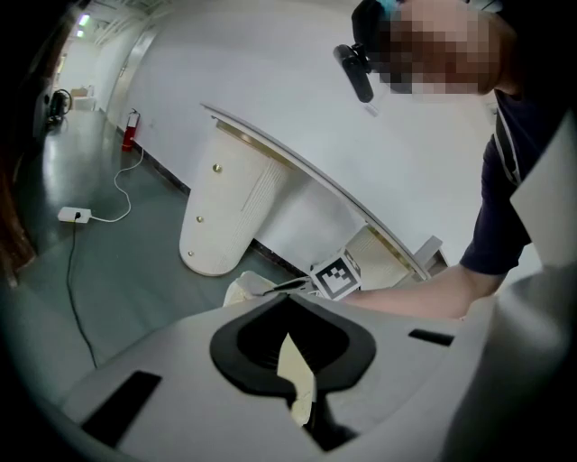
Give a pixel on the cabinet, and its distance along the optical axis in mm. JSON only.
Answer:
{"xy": [226, 217], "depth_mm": 503}

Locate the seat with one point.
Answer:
(296,379)

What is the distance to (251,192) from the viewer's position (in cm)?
46.7

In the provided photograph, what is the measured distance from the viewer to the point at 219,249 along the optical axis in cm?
59.3

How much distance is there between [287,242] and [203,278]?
2.065ft

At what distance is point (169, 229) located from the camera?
0.754m

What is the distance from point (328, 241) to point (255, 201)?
67.5cm

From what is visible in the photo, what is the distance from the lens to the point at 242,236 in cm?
61.2

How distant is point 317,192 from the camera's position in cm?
87.0

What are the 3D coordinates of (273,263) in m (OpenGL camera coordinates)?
(-0.118, -0.287, -1.120)

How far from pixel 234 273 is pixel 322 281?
30.25 inches

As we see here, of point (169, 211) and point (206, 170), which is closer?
point (206, 170)

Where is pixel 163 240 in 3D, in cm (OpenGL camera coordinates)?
(-77.0, -7.2, -67.1)

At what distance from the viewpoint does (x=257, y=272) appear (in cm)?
94.7

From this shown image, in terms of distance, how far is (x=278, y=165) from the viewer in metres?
0.430

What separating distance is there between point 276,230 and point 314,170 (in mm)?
727

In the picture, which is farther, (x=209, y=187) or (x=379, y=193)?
(x=209, y=187)

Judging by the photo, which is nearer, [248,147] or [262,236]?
[248,147]

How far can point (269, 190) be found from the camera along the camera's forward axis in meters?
0.499
